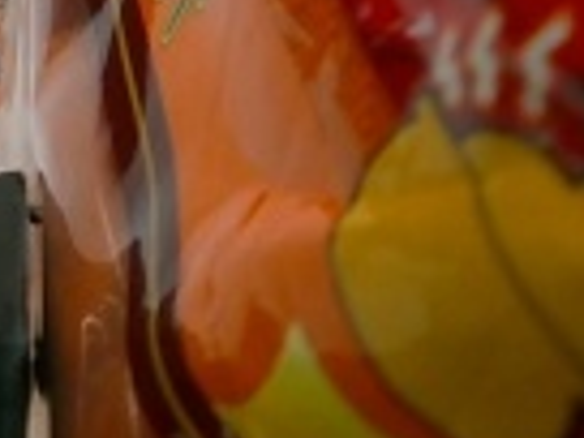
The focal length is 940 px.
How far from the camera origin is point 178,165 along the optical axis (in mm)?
62

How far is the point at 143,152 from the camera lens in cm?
6.8

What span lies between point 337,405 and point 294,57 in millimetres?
18

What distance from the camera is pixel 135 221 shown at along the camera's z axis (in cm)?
6.9

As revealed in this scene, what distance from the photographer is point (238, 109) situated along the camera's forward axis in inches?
2.17

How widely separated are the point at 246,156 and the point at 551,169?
0.065ft

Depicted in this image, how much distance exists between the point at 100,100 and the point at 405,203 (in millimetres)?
44

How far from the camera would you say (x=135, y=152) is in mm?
70

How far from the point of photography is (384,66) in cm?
4.4

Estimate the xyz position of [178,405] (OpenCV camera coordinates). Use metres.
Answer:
(-0.007, 0.011, 0.057)

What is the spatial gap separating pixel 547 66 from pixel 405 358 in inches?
0.53

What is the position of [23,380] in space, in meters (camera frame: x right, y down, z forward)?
(-0.023, 0.014, 0.077)

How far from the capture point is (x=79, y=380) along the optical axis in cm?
7.8

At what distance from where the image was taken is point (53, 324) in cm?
8.6

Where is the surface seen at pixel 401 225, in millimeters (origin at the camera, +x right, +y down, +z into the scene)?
(4, 0, 42)

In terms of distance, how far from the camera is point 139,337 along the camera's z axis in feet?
0.21
